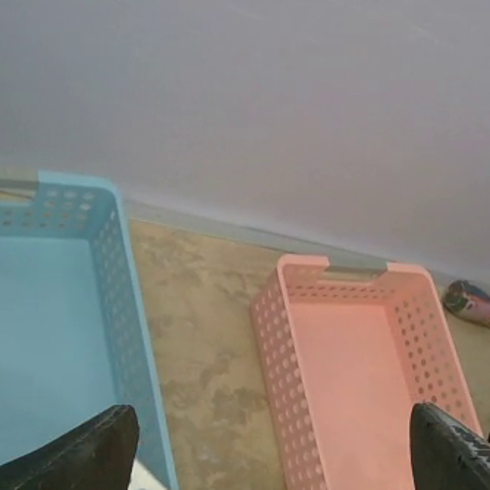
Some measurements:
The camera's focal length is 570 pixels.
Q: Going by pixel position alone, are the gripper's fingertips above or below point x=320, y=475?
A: Above
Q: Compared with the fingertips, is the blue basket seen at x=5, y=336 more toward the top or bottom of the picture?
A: Top
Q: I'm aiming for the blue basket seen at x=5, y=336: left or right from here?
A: Left
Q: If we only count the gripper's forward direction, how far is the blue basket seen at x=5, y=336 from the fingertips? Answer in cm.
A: 22.8 cm
